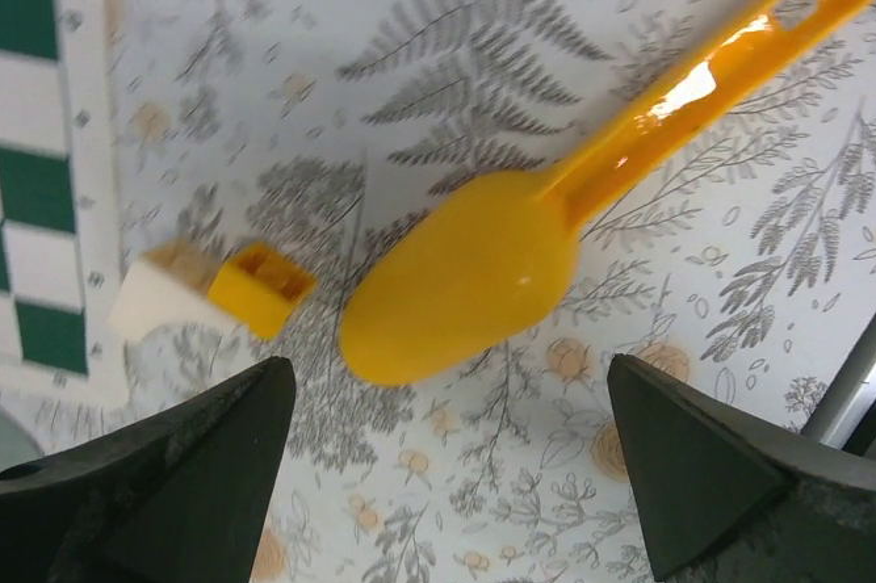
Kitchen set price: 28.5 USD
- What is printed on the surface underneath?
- Grey ferns, leafy sprigs and small flowers
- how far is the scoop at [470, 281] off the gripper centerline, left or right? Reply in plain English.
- The horizontal offset in the image from the tool tip to the scoop at [470, 281] is 0.7cm right.
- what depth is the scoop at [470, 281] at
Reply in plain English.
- The camera is separated from the scoop at [470, 281] by 20.8cm.
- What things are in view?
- There is a spoon-like utensil, a small block-like piece with a white part, part of a checkered board, a metallic bar and two dark gripper fingers on a printed surface.
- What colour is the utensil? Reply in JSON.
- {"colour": "yellow-orange"}
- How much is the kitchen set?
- The kitchen set costs 28.5 USD.
